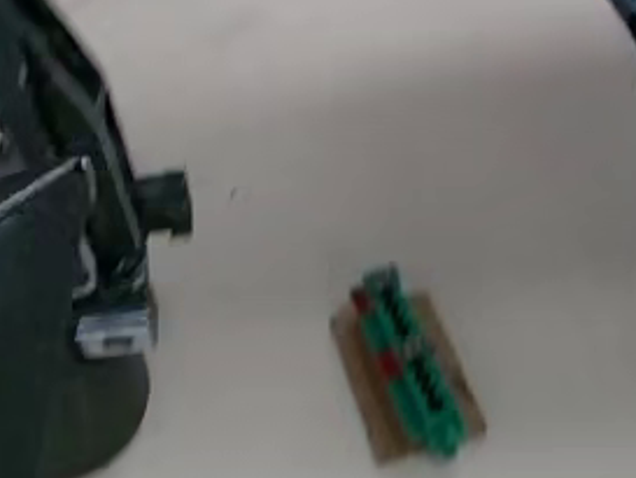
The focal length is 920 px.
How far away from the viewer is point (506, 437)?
0.229 meters

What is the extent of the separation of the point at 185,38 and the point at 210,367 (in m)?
0.124

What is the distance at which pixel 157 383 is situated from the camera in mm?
240

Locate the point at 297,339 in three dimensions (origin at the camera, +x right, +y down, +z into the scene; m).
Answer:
(-0.006, 0.025, 0.246)

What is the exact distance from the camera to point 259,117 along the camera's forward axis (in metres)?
0.290

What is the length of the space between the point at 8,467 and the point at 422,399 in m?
0.152

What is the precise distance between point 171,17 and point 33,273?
0.251 m

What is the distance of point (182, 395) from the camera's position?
0.782 feet

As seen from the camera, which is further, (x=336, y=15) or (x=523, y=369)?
(x=336, y=15)

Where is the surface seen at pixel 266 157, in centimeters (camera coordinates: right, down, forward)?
(-1.6, -2.5, 28.1)

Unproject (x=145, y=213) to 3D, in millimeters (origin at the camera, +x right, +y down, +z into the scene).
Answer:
(-35, -6, 187)

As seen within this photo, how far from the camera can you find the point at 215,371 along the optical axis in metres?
0.242

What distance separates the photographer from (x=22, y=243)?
80 millimetres

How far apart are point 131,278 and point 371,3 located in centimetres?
17.8

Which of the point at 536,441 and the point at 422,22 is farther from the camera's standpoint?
the point at 422,22

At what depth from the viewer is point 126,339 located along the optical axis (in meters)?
0.179

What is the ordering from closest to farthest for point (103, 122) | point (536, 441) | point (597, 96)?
point (103, 122) < point (536, 441) < point (597, 96)

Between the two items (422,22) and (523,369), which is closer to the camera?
(523,369)

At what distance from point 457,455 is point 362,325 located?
0.128 ft

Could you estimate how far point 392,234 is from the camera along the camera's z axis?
26.3 cm

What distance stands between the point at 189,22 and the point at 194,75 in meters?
0.027

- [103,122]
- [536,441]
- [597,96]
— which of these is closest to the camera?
[103,122]

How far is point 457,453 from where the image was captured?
22.7cm
